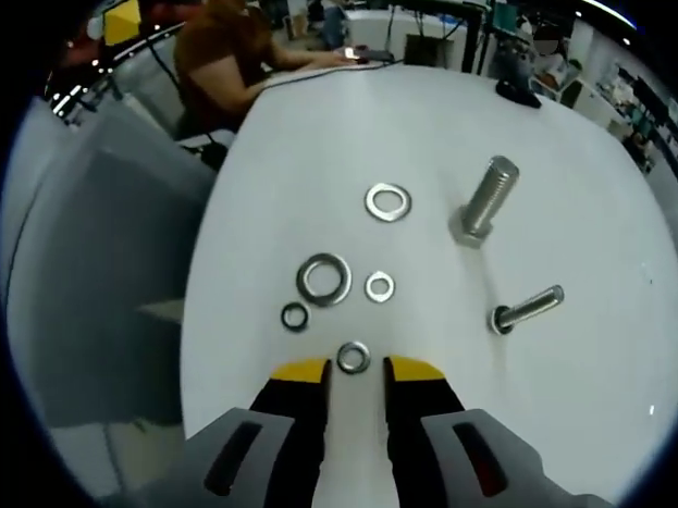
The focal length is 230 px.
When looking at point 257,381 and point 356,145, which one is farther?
point 356,145

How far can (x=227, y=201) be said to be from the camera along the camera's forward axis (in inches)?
7.53

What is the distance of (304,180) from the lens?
0.625ft

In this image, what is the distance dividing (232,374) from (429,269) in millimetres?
147

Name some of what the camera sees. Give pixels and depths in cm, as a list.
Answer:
- small silver washer (352, 357): 12.4 cm

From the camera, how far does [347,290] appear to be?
142 millimetres

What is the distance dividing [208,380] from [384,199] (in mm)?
186

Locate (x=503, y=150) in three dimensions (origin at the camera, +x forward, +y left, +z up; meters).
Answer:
(0.192, -0.183, 0.118)

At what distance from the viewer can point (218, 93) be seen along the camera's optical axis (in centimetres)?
40.5

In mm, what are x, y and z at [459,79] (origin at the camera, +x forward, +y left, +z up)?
(291, -218, 324)

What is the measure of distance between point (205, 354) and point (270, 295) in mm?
67

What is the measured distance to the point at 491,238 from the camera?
0.15 m

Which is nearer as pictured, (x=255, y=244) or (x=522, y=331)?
(x=522, y=331)

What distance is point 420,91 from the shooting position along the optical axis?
259mm

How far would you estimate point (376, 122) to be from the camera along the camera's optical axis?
0.732ft

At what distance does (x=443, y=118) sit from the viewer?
223mm
